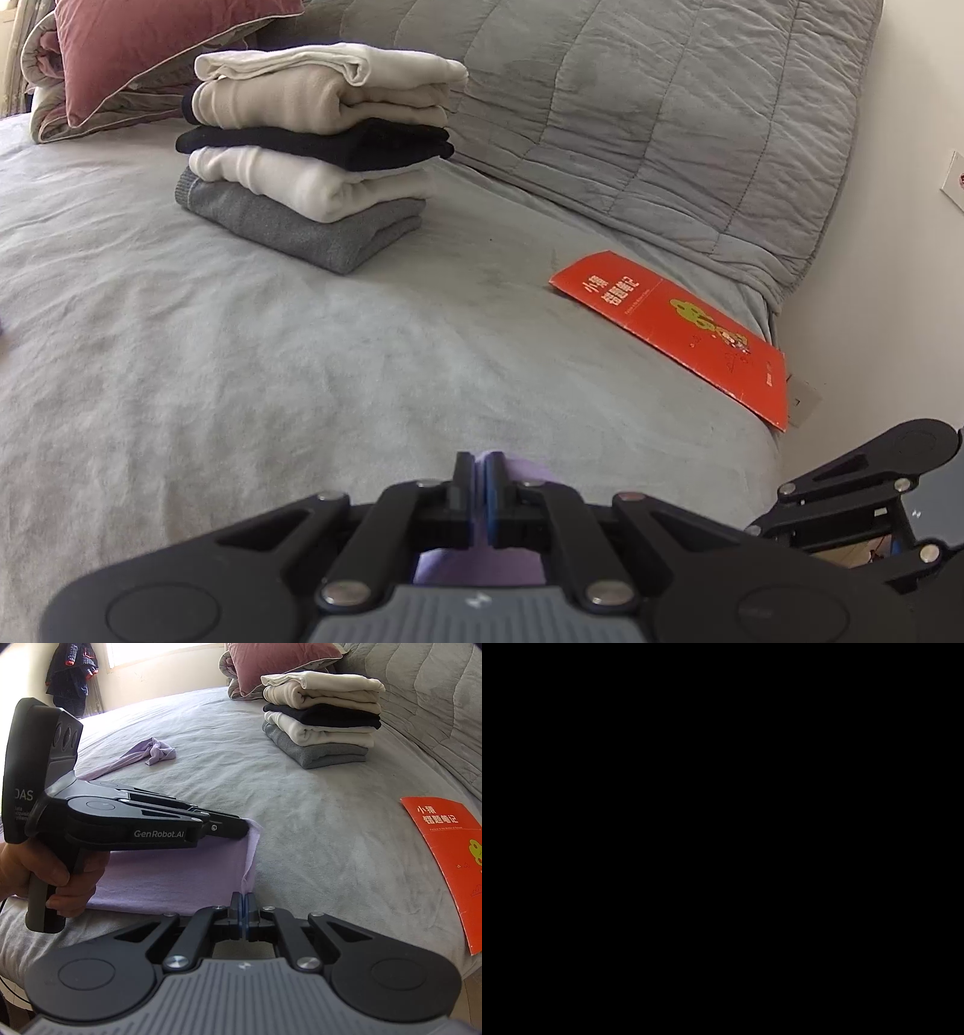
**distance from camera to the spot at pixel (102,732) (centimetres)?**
74.8 cm

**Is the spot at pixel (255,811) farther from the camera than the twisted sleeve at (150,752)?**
no

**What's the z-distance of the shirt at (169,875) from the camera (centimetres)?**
17.0 cm

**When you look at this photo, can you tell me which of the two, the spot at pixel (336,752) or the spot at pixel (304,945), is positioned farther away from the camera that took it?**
the spot at pixel (336,752)

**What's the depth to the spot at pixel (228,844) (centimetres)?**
17.5 cm

